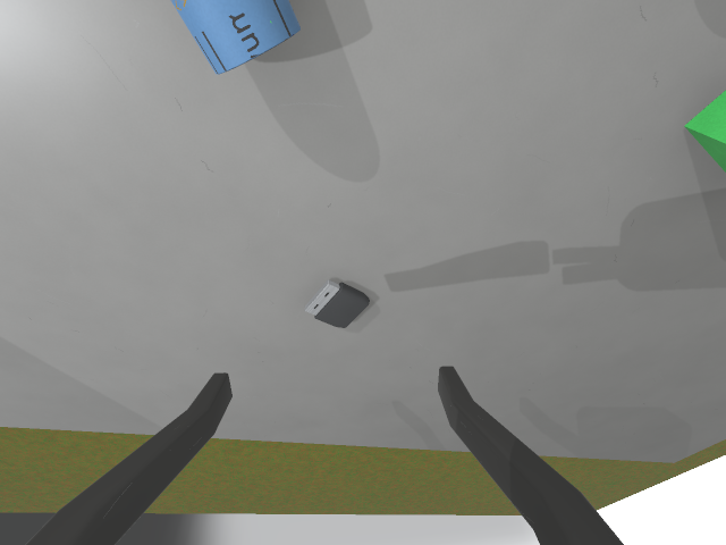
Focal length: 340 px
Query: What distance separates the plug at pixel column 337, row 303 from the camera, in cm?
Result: Roughly 21cm.
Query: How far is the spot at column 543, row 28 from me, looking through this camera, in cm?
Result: The camera is 13cm from the spot at column 543, row 28.
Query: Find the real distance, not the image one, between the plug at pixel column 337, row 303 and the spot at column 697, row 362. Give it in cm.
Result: My estimate is 33cm.
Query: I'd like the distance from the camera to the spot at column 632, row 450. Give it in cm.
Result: Its depth is about 44cm.
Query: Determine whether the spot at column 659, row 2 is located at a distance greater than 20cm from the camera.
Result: No
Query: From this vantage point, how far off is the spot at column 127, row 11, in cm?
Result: About 12cm.
